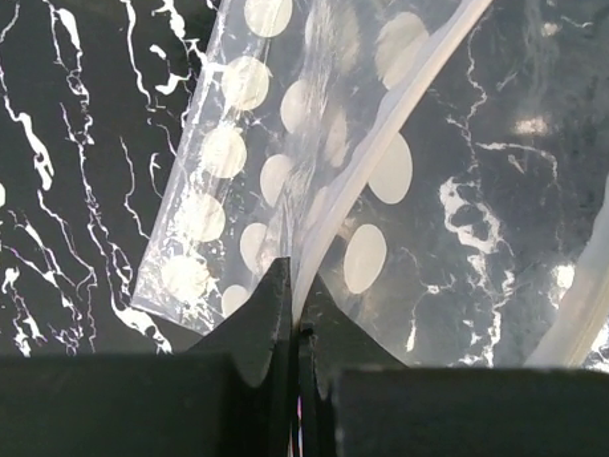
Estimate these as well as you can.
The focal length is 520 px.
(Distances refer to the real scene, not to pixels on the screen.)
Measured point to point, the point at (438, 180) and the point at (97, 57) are 21.7 centimeters apart.
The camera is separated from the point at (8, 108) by 33.8 centimeters.
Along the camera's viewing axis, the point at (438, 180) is 26.7 centimeters out.
